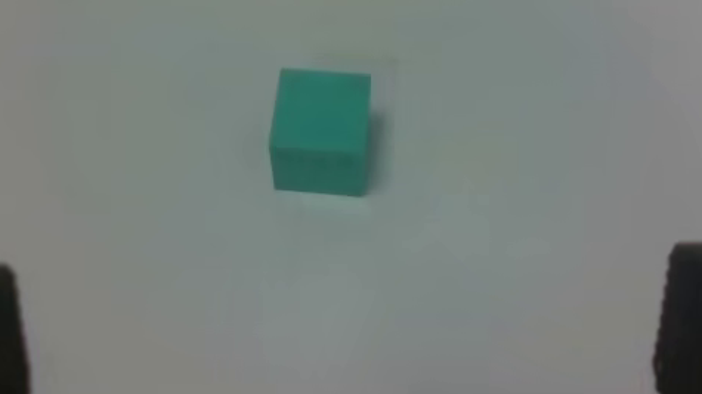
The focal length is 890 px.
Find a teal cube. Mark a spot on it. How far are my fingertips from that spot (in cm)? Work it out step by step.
Where the fingertips would meet: pixel (331, 310), depth ≈ 12.0 cm
Teal cube: pixel (321, 109), depth ≈ 37.5 cm
Forward = object depth − fingertip depth = 37.5 − 12.0 = 25.5 cm
Right of the fingertips ≈ 0.6 cm
Down from the fingertips ≈ -1.9 cm
Distance = √(forward² + right² + down²) = √(25.5² + 0.6² + (-1.9)²) = 25.6 cm
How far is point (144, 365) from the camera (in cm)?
34.8
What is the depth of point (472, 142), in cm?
40.4
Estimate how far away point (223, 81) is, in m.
0.433
